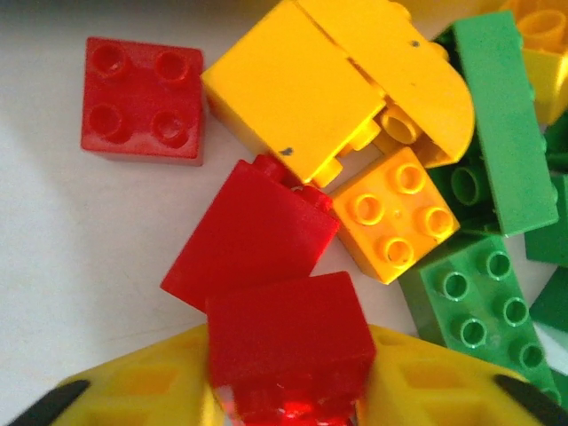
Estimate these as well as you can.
Query: How wide is the red Lego brick located at (143, 106) where the fingers would close on it? (in centimeters) Leave out the unit.
Result: 3.2
